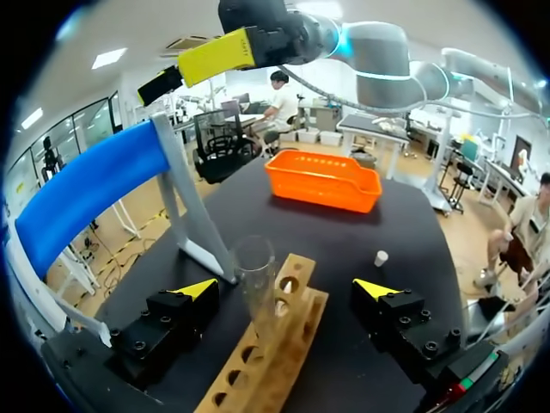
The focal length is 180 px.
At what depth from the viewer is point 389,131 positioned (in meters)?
1.373

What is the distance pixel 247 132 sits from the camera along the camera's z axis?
2388mm

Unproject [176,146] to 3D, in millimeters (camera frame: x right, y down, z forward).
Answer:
(-129, -82, 182)

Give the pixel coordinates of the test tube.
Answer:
(256, 288)

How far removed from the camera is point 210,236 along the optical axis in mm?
236

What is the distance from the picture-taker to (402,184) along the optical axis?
0.554 m

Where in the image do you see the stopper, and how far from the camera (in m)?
(380,256), 0.288 m

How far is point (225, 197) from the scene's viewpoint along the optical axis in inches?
19.43

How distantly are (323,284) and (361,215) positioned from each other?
21.8 cm

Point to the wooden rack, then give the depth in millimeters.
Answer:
(262,366), 124 millimeters

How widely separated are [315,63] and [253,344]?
5.382 meters

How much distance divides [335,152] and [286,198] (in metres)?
2.885

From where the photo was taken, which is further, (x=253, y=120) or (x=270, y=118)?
(x=270, y=118)

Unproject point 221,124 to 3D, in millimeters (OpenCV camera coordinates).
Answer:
(-619, -900, 1591)

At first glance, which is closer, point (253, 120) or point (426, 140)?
point (253, 120)

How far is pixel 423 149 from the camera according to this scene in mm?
3633

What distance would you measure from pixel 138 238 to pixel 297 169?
5.865ft

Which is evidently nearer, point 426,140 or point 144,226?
point 144,226

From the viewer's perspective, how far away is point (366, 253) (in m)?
0.328

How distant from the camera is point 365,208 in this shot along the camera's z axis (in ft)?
1.363
